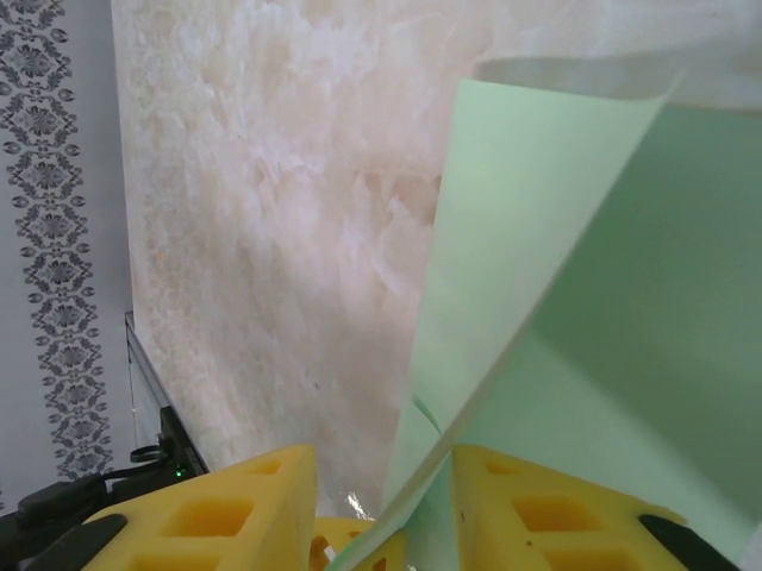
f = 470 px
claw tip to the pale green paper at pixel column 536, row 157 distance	7.8 cm
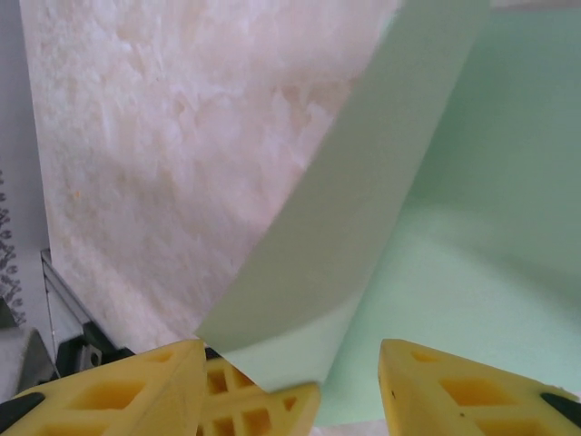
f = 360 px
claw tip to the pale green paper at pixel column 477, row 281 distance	6.8 cm
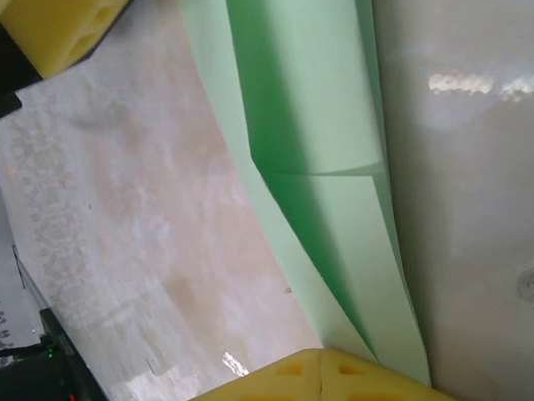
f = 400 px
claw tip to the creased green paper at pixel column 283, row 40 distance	7.2 cm
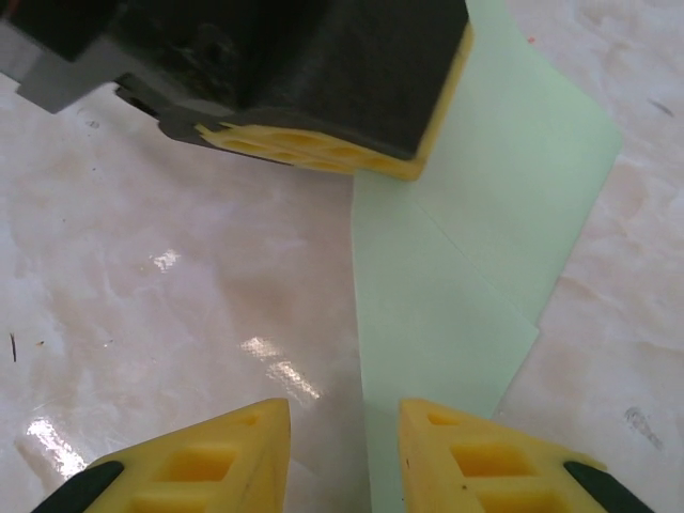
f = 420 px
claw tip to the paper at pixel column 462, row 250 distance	8.6 cm
